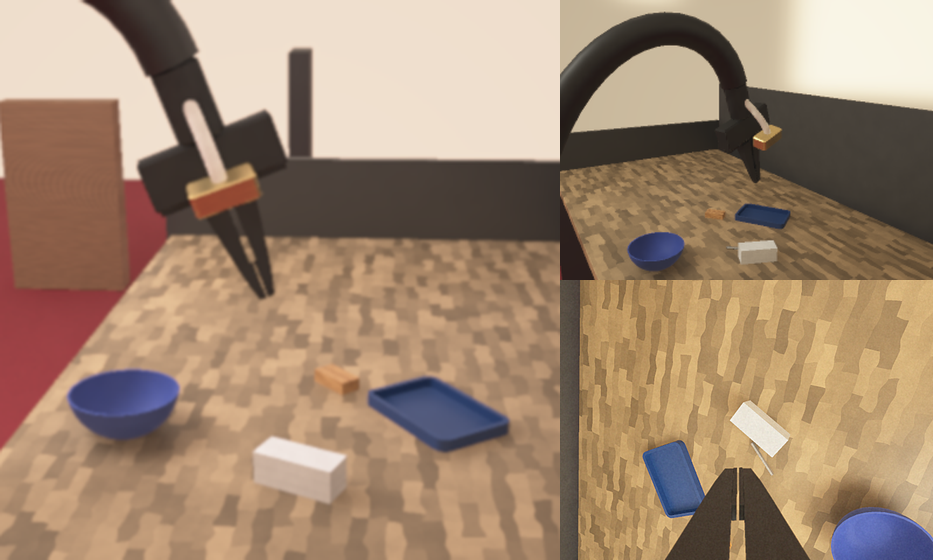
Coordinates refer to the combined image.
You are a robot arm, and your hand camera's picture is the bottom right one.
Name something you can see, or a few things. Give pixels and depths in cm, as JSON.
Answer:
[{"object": "block", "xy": [760, 427], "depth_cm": 31.5}, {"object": "bowl", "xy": [880, 537], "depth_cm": 32.1}, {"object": "tray", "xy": [674, 479], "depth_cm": 43.6}]

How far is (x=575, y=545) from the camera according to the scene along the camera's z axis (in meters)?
0.629

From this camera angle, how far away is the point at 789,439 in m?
0.342

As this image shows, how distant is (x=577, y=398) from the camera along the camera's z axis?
0.506m

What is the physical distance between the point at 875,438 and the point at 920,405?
7.3 centimetres

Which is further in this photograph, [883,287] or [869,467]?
[869,467]

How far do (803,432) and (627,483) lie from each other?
45.3cm

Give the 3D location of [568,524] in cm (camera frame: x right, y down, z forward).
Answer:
(-54.0, 31.8, 58.8)

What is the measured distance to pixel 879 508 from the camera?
0.282 meters

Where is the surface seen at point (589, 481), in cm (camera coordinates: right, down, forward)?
(-43.6, 17.1, 53.6)

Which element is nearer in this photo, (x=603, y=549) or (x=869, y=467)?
(x=869, y=467)

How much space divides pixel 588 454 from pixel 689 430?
1.077 ft

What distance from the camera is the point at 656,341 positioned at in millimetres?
389

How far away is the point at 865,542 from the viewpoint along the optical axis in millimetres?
330

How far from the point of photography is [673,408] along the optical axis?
1.331 feet

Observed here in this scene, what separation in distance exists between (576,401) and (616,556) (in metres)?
0.453

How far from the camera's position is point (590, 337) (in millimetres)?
441

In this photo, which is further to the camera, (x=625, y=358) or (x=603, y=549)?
(x=603, y=549)
